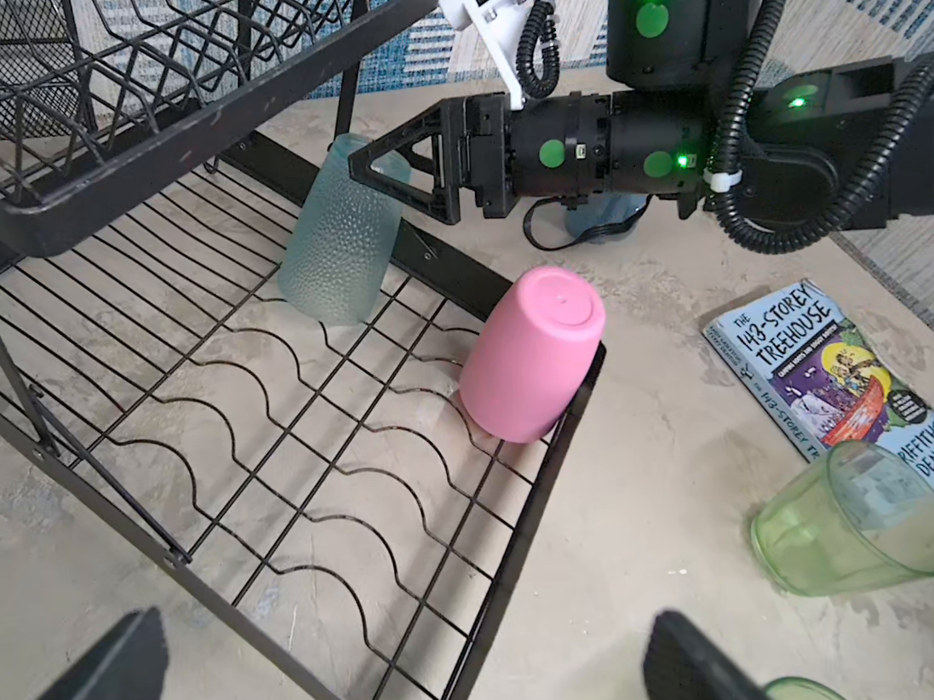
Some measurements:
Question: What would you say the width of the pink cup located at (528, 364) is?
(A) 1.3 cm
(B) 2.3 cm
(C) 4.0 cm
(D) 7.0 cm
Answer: D

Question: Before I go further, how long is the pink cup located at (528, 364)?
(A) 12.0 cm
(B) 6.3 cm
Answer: A

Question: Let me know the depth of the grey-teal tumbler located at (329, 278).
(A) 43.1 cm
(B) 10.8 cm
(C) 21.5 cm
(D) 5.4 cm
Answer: A

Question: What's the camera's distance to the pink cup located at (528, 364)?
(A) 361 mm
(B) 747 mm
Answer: A

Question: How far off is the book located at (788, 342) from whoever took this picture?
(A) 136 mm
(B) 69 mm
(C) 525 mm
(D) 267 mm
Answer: C

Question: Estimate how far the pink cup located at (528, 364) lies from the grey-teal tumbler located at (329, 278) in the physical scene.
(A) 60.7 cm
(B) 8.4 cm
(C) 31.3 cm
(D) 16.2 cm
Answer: D

